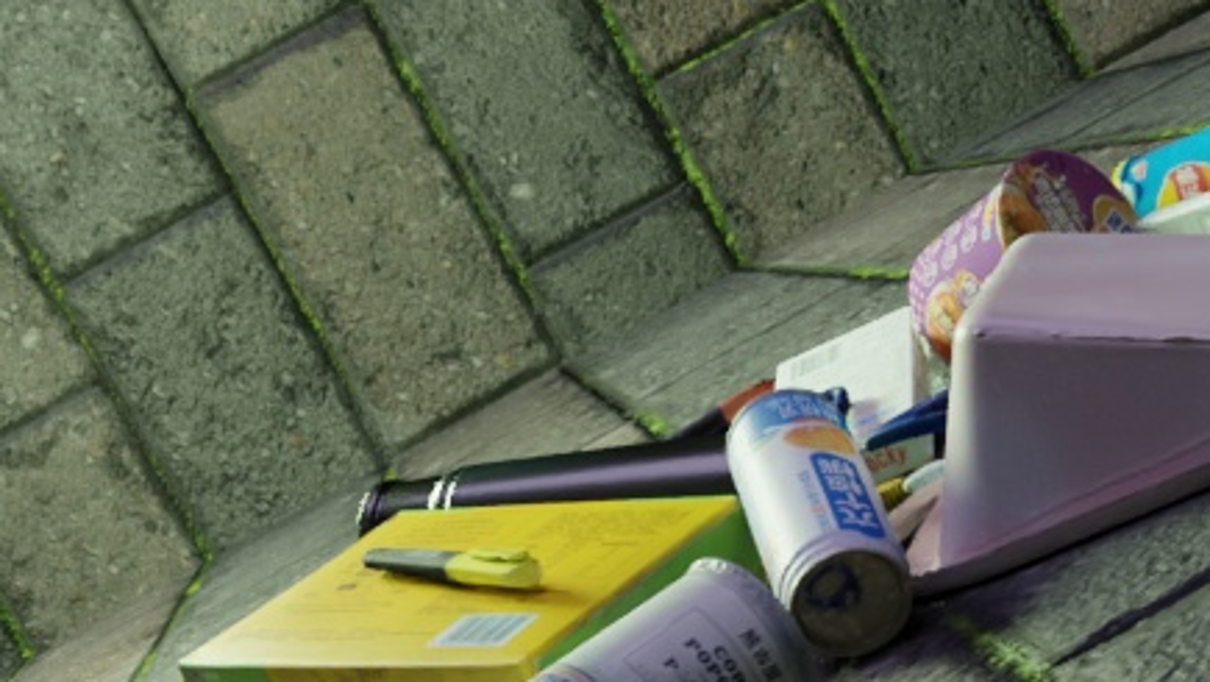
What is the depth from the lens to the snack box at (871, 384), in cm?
136.7
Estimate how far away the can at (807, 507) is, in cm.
102.9
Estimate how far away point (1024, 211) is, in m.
1.334
